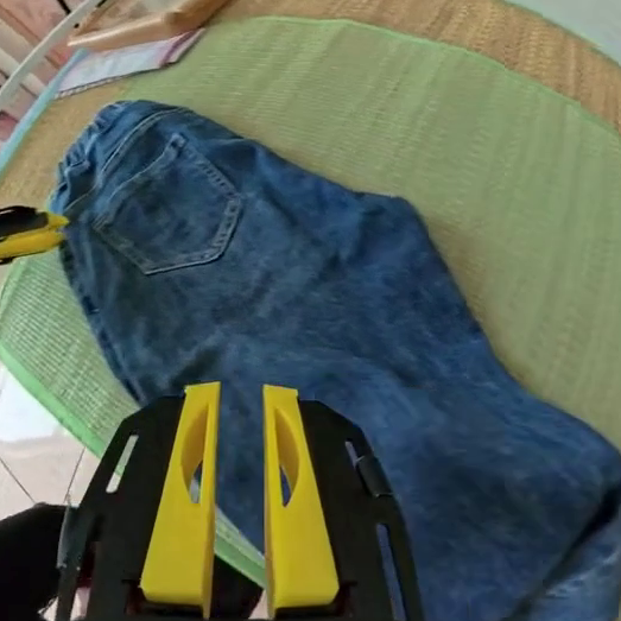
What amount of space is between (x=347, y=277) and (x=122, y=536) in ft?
0.908

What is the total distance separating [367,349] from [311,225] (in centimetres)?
13.3

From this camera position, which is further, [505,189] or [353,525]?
[505,189]

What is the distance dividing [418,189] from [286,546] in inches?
14.00

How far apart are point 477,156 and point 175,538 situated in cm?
44.3

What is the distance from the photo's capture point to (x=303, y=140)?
1.232ft

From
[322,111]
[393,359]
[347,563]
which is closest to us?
[347,563]

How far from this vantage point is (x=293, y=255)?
31.8 cm

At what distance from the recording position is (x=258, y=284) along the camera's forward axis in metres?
0.315

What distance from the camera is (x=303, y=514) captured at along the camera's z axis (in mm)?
67

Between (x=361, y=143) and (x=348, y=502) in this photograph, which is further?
(x=361, y=143)

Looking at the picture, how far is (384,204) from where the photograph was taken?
1.035 ft

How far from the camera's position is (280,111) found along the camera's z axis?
399 millimetres

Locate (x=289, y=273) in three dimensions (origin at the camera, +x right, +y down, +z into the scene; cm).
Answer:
(-1.9, -3.4, 31.2)

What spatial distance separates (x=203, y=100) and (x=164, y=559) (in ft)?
1.758

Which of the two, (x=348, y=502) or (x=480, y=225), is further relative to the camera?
(x=480, y=225)

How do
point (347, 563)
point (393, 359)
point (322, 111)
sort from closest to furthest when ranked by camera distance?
point (347, 563) < point (393, 359) < point (322, 111)

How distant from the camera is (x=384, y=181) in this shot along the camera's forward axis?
34.6 centimetres

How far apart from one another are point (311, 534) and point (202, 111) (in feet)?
1.674

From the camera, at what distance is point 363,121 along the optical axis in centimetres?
37.6

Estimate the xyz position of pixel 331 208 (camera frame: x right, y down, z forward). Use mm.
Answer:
(23, -100, 329)

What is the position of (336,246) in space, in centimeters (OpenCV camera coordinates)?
(2.5, -6.0, 31.4)

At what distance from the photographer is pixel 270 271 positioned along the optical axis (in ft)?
1.042
